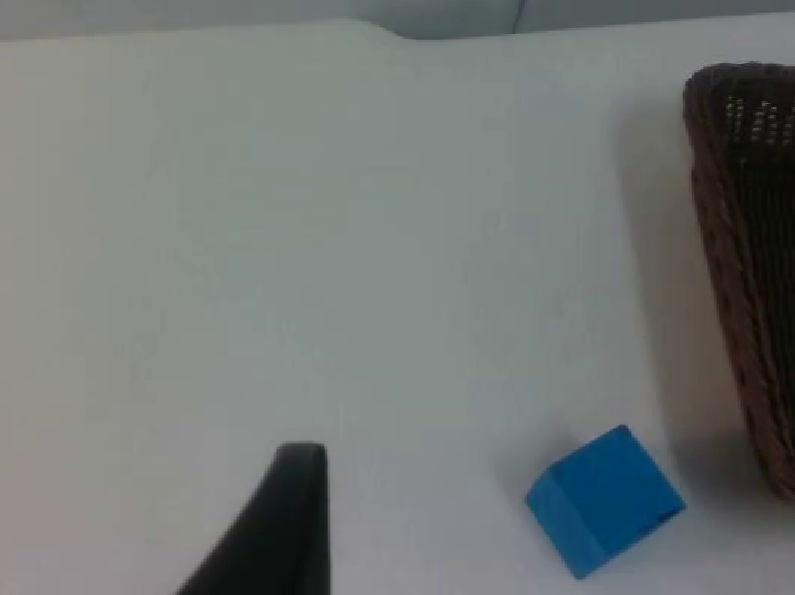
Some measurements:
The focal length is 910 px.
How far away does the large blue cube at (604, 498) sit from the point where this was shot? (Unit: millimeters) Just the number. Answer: 440
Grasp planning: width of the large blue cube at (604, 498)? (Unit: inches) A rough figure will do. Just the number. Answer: 3
